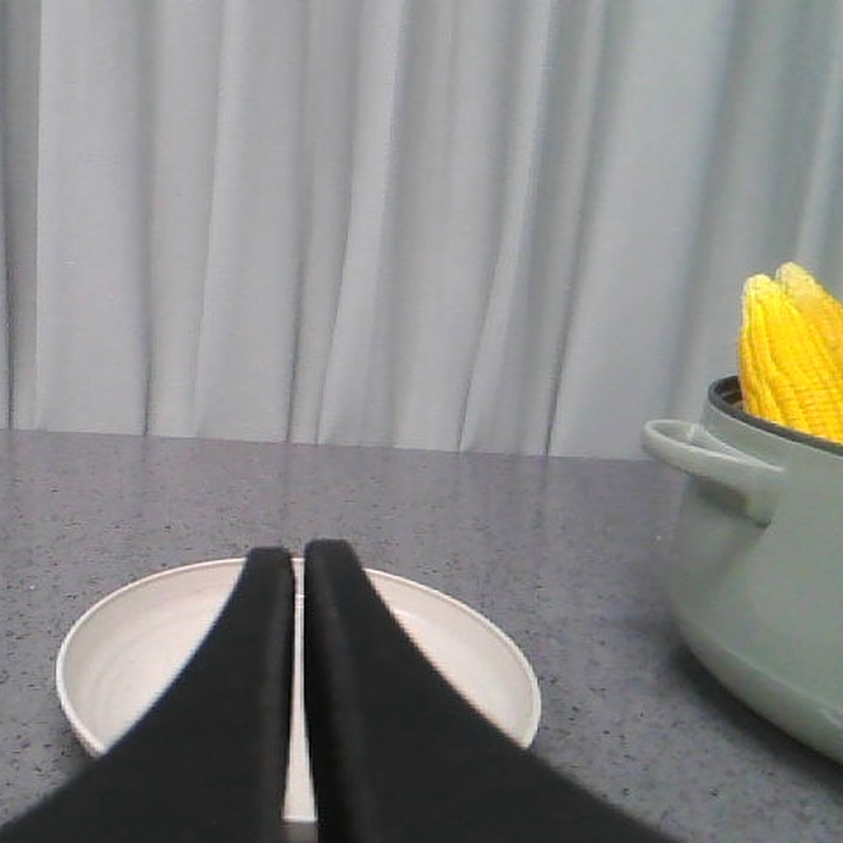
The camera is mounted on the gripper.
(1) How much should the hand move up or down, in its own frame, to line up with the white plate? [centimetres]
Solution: down: 17.5 centimeters
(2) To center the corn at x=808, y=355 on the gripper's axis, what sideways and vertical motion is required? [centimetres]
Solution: right: 24.7 centimeters / down: 6.9 centimeters
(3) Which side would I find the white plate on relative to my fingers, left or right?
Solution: left
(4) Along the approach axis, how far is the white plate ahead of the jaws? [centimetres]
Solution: 21.4 centimeters
